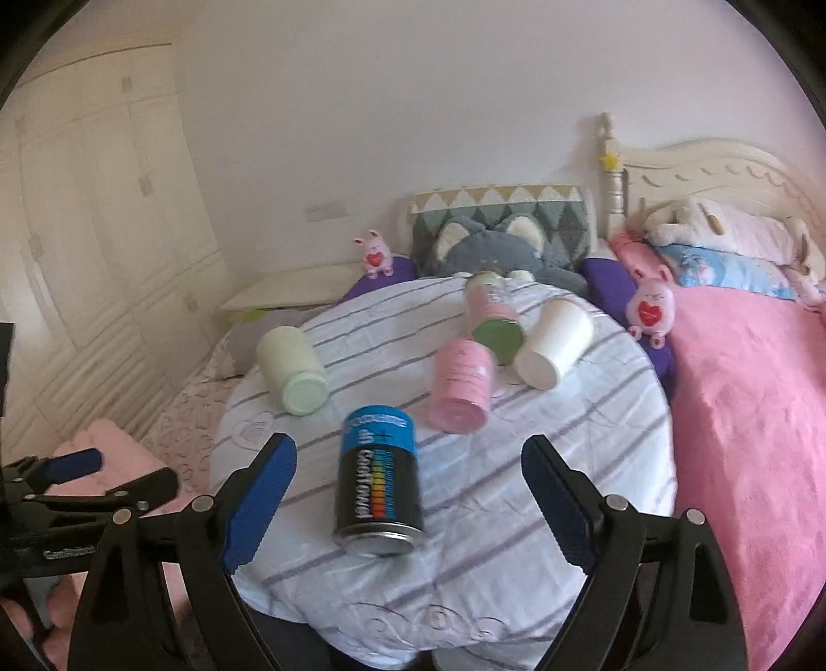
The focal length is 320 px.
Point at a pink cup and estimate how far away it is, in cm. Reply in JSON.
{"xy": [462, 385], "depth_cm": 27.2}
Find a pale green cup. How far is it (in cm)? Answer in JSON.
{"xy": [293, 369], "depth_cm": 33.5}
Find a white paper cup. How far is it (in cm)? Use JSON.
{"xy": [554, 344], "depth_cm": 29.1}
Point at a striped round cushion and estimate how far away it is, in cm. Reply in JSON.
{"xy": [490, 533], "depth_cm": 20.2}
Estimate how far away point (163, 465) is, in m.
0.675
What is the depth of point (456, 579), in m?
0.179
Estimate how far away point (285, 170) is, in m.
1.371
